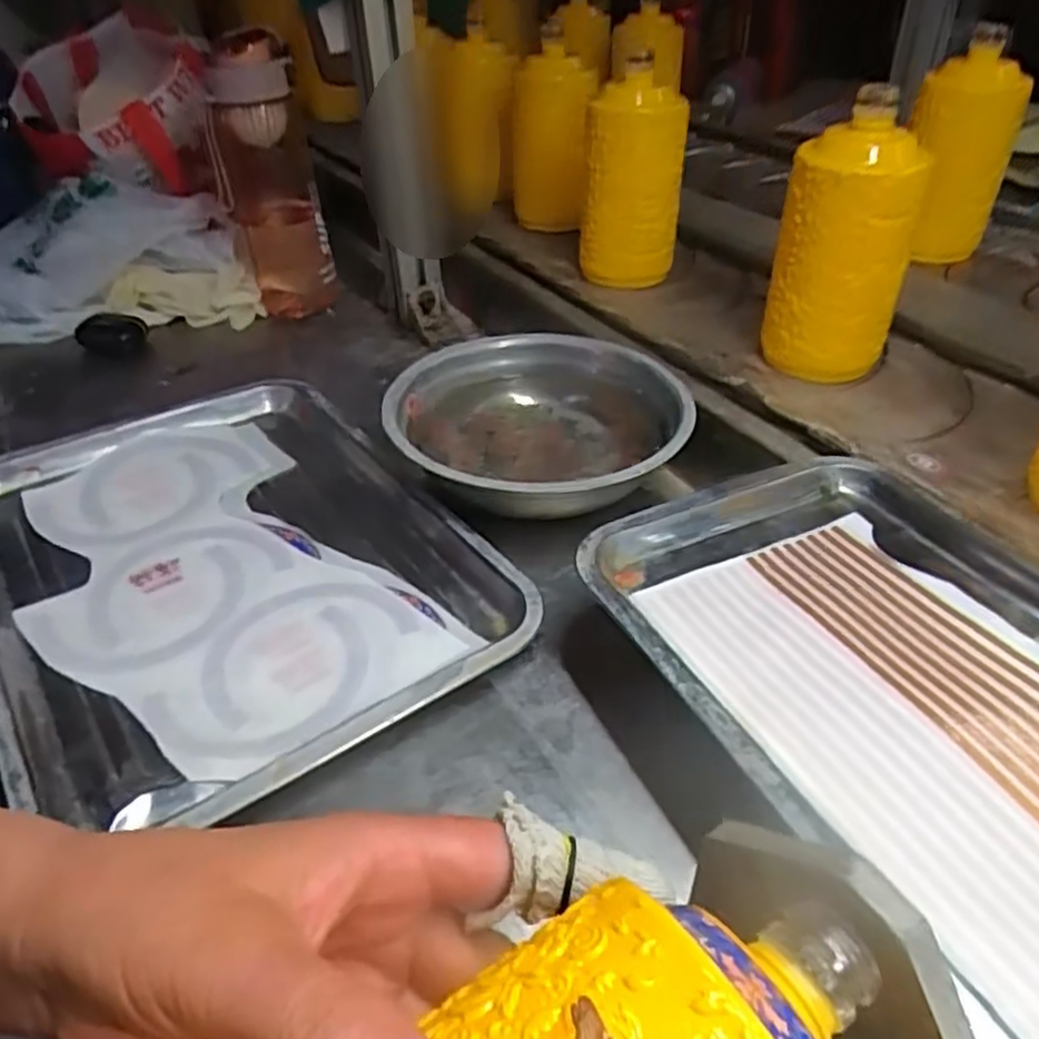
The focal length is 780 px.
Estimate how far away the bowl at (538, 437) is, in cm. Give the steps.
Endpoints: (380, 417), (697, 417)
Actual span ≈ 21.8 cm
Apparent span = 697 - 380 = 317 px
Depth = focal length · actual span / apparent span = 780 · 21.8 / 317 = 53.6 cm
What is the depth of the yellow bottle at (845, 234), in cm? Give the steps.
Endpoints: (879, 82), (815, 383)
Actual span ≈ 23.1 cm
Apparent span = √((879 - 815)² + (383 - 82)²) = 308 px
Depth = focal length · actual span / apparent span = 780 · 23.1 / 308 = 58.5 cm
